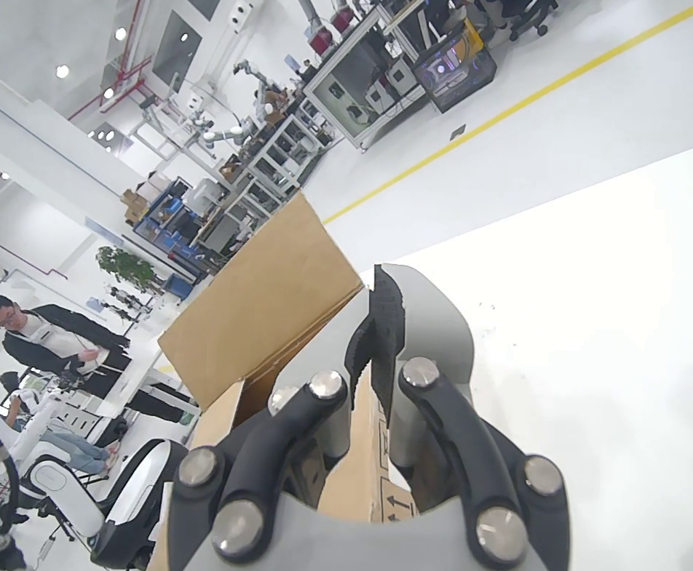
How far away from the viewer does the spot at (576, 143) sit?
A. 4.6 ft B. 0.9 ft C. 2.7 ft D. 1.6 ft
Answer:
A
From where this photo was taken, how far away is the spot at (44, 230)?
A. 84.3 ft B. 18.7 ft C. 8.8 ft D. 39.7 ft
Answer:
B
What's the depth of the spot at (614, 263) in this frame?
A. 1.0 ft B. 2.0 ft C. 3.8 ft
Answer:
A
Give me the range from the camera to the spot at (204, 260).
A. 9.2 ft B. 35.1 ft C. 17.9 ft
Answer:
C
How long would a straight line from the spot at (614, 263) to the spot at (576, 143) be?
A. 4.7 ft B. 3.2 ft C. 2.2 ft D. 1.5 ft
Answer:
A
Which one is deeper in the image, the spot at (625, 63) or the spot at (574, 223)?
A. the spot at (574, 223) B. the spot at (625, 63)
Answer:
B
